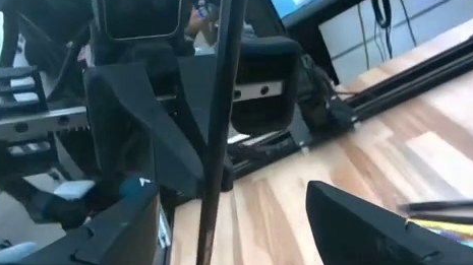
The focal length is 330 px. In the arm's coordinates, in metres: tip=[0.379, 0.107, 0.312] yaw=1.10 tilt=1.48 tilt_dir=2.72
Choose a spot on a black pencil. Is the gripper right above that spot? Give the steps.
Black pencil: pixel (217, 105)
Where the gripper would land: below the image
Error right in the image ≈ 0.007 m
Error up in the image ≈ 0.015 m
Image right, in the arm's axes = (cos(yaw), sin(yaw)) = (cos(1.10), sin(1.10)) = (0.454, 0.891)
Image up, in the arm's axes = (-sin(yaw), cos(yaw)) = (-0.891, 0.454)
Move = error right × image right + error up × image up = 0.007 × (0.454, 0.891) + 0.015 × (-0.891, 0.454) = (-0.010, 0.013) m
Goal = tip + move = (0.379, 0.107) + (-0.010, 0.013) = (0.369, 0.120) m
Length of the move = √((-0.010)² + 0.013²) = 0.016 m
Lined up (within 0.02 m)? 0.016 < 0.02, so yes
